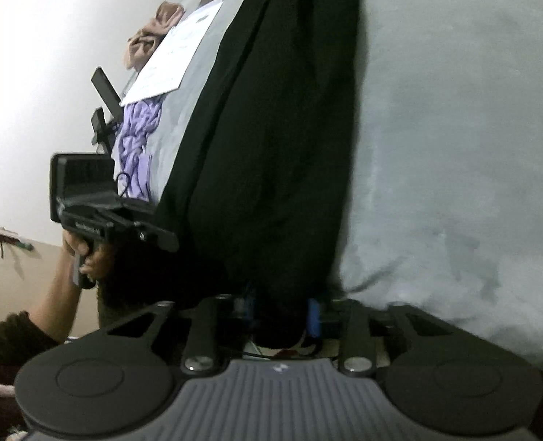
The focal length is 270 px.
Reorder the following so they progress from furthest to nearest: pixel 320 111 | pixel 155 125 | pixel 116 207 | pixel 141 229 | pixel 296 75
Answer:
pixel 155 125
pixel 116 207
pixel 141 229
pixel 296 75
pixel 320 111

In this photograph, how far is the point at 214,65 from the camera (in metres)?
0.27

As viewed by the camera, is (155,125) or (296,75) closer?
(296,75)

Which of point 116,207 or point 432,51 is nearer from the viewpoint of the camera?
point 432,51

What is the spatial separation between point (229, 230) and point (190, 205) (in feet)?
0.22

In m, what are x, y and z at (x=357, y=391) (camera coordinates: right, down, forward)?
(0.017, 0.035, 0.045)

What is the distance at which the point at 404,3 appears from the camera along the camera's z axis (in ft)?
0.39

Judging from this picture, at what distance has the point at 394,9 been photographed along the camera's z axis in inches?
4.83

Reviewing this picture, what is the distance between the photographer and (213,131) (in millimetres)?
240

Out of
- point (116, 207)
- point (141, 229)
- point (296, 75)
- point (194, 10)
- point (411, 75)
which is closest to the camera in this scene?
point (411, 75)

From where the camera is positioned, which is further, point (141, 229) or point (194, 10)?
point (194, 10)

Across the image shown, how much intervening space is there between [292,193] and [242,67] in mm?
155

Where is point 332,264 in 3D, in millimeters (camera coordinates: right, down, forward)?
(29, 21, 126)

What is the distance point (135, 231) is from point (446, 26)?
269 millimetres

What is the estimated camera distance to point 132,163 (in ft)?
1.26

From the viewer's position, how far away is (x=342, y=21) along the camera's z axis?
144 millimetres

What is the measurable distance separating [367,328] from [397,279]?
38 mm

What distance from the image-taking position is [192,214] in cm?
21.9

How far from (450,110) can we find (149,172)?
36.5 cm

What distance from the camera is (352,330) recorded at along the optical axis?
0.236 ft

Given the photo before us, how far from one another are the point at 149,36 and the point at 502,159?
106.1 centimetres

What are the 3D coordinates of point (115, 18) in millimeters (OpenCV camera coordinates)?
(-1133, -1440, 1276)

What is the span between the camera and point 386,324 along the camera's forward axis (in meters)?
0.08
